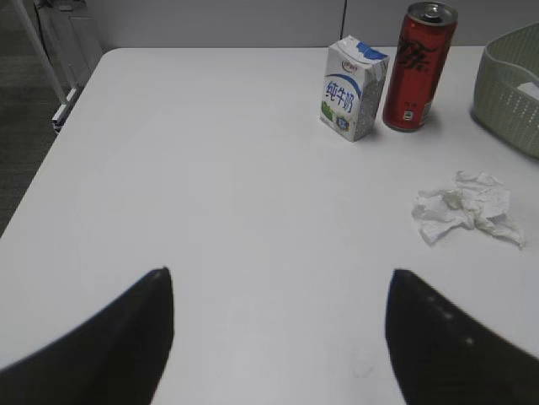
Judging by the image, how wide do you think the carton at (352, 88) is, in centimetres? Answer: About 7.1 centimetres, judging by the image.
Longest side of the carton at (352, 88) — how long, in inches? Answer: Approximately 4.4 inches.
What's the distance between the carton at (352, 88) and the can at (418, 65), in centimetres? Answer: roughly 7.6 centimetres
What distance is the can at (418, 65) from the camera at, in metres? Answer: Looks like 0.465 metres.
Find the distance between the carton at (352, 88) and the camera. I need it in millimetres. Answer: 481 millimetres or so.
